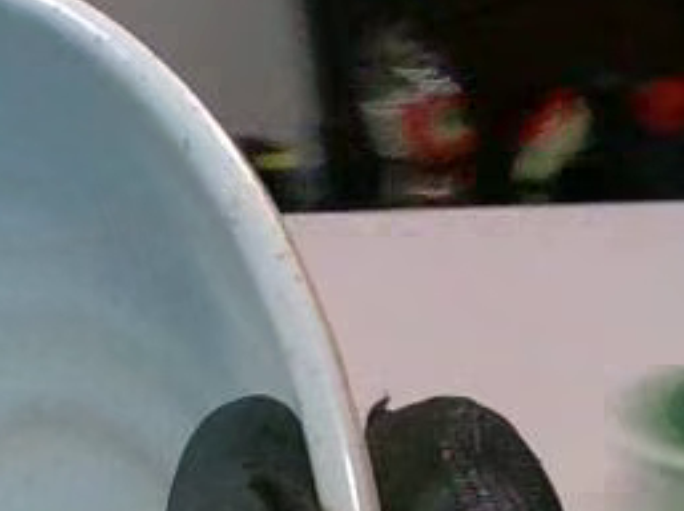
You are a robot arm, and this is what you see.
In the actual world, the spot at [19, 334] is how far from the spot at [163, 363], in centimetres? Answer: 2.6 cm
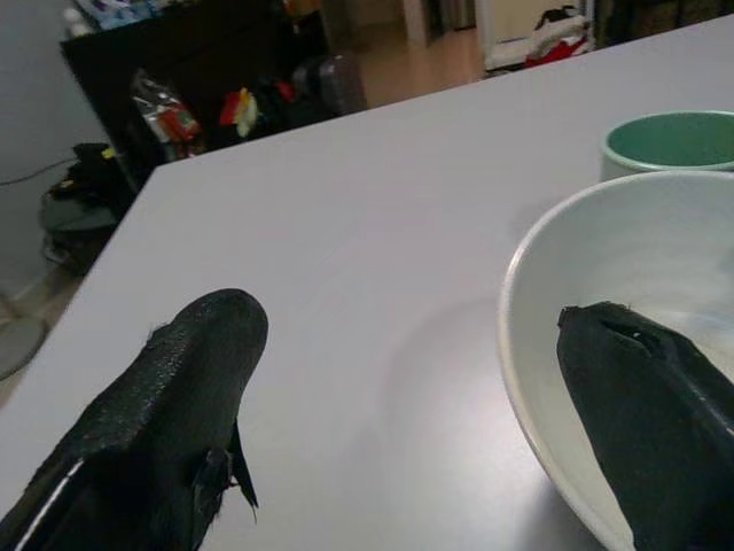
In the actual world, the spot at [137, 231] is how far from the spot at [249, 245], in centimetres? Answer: 17.3 cm
